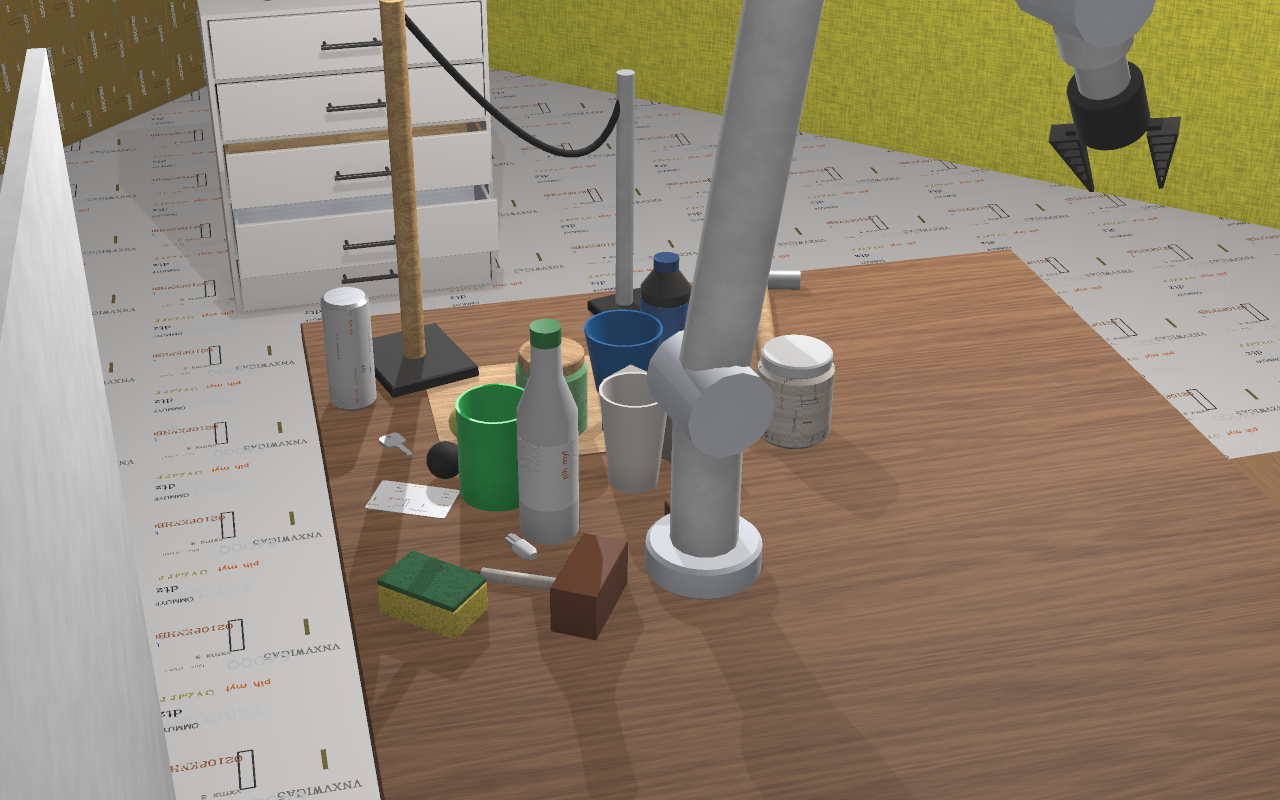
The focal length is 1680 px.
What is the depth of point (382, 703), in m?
1.464
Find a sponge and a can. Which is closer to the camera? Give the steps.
Sponge: pixel (432, 594), depth ≈ 153.6 cm
Can: pixel (348, 348), depth ≈ 185.0 cm
Compare the depths: 153.6 < 185.0
Closer to the camera: sponge
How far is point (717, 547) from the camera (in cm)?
159.4
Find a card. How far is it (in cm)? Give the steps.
Pixel: (413, 499)
Edges: (373, 494), (452, 504)
Size in the image = sqrt((452 - 373)^2 + (504 - 494)^2) = 80 px
True size ≈ 8.5 cm
Distance = focal length * true size / size in the image = 1680 * 8.5 / 80 = 178.5 cm
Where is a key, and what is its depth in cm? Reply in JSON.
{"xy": [395, 442], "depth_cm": 183.2}
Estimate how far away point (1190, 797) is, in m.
1.374
